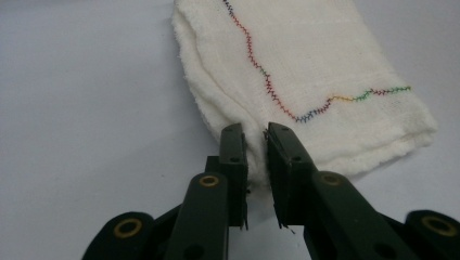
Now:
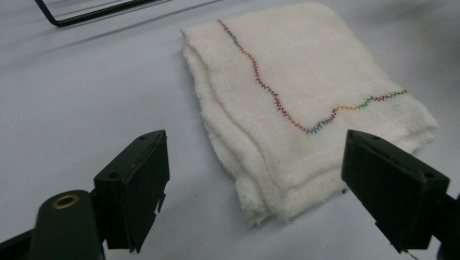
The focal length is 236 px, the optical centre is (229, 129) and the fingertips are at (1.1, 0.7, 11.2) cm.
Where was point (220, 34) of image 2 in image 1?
[215, 2]
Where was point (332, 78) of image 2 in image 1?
[332, 65]
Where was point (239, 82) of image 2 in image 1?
[229, 57]
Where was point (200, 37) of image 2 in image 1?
[191, 2]
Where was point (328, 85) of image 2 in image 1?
[326, 71]
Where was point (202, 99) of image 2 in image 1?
[187, 65]
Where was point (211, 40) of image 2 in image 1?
[204, 7]
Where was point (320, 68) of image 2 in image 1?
[321, 52]
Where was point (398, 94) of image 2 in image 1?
[401, 90]
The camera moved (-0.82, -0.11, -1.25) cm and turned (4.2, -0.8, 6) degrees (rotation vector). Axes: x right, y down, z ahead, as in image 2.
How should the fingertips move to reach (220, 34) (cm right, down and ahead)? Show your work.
In image 1: (215, 2)
Lens distortion: small
Without the rotation = (215, 2) rotated by (-4.2, 0.8, -6) degrees = (207, 25)
Disparity in x = 207 - 220 = -13 px
Pixels from centre = 207 - 229 = -22 px
Depth = (focal length × move right - pixels from centre × move ahead) / disparity = (236 × (-0.82) - (-22) × (-1.25)) / (-13) = (-193.52 - 27.5) / (-13) = -221.02 / (-13) = 17.0 cm
Right of the camera = (x - centre x) × depth / focal length = (220 - 229) × 17.0 / 236 = -0.6 cm
Down from the camera = (y - centre y) × depth / focal length = (34 - 129) × 17.0 / 236 = -6.8 cm
Offset = (right, down, depth) - fingertips = (-0.6, -6.8, 17.0) - (1.1, 0.7, 11.2) = (-1.7, -7.5, 5.8) cm
Would closing now pinch that exact spot? no
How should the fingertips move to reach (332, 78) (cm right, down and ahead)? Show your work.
In image 1: (332, 65)
Lens distortion: small
Without the rotation = (332, 65) rotated by (-4.2, 0.8, -6) degrees = (328, 73)
Disparity in y = 73 - 78 = -5 px, too small to triangulate
Depth ≈ 15.7 cm
Right of the camera = (x - centre x) × depth / focal length = (332 - 229) × 15.7 / 236 = 6.9 cm
Down from the camera = (y - centre y) × depth / focal length = (78 - 129) × 15.7 / 236 = -3.4 cm
Offset = (right, down, depth) - fingertips = (6.9, -3.4, 15.7) - (1.1, 0.7, 11.2) = (5.8, -4.1, 4.5) cm
Would closing now pinch that exact spot? no
